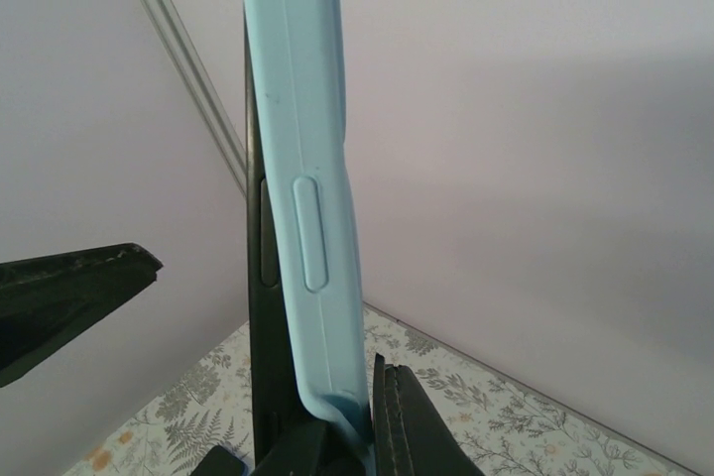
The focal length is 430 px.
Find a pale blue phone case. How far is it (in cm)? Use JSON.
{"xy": [294, 27], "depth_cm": 5.7}
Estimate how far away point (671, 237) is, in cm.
27.6
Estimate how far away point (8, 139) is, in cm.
52.0
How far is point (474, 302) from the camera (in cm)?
48.7
